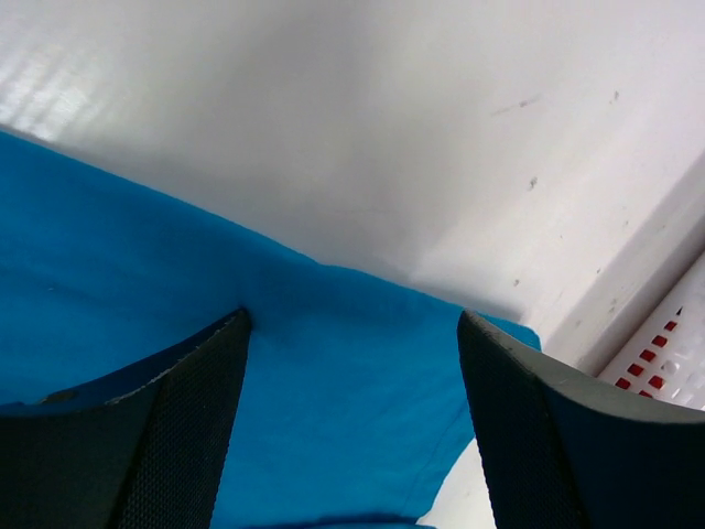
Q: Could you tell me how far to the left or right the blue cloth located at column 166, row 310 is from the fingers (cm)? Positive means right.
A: -6.0
